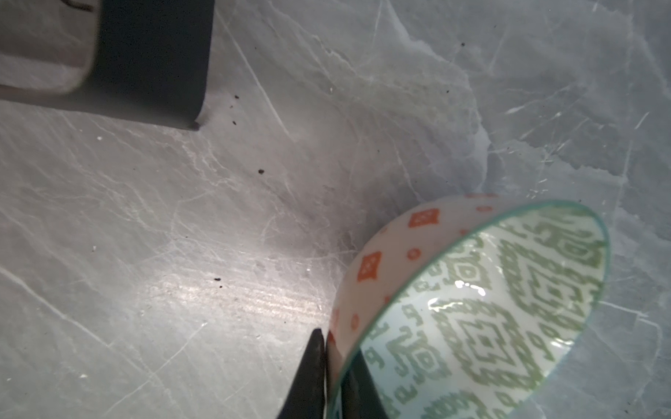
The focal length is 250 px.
- Compute the depth of the point at 261,324 in camera coordinates. Reply in plain English.
- The depth of the point at 261,324 is 14.4 centimetres.
- Compute the depth of the point at 379,121 in camera coordinates. Reply in plain English.
- The depth of the point at 379,121 is 13.2 centimetres.
- Compute the depth of the pale green patterned bowl seen at 483,310 in camera coordinates. Reply in plain English.
- The depth of the pale green patterned bowl seen at 483,310 is 13.0 centimetres.
- Compute the depth of the point at 573,62 in camera coordinates. Reply in plain English.
- The depth of the point at 573,62 is 14.0 centimetres.
- Compute the depth of the point at 613,15 in camera coordinates. Reply in plain English.
- The depth of the point at 613,15 is 13.8 centimetres.
- Compute the depth of the point at 41,71 in camera coordinates. Reply in plain English.
- The depth of the point at 41,71 is 10.8 centimetres.
- Is the point at 167,268 at less than 30 centimetres from the camera? (yes/no)
- yes
- What's the distance between the pale green patterned bowl seen at 483,310 and the point at 379,121? Reply in plain English.
- The vector from the pale green patterned bowl seen at 483,310 to the point at 379,121 has a length of 10.8 centimetres.
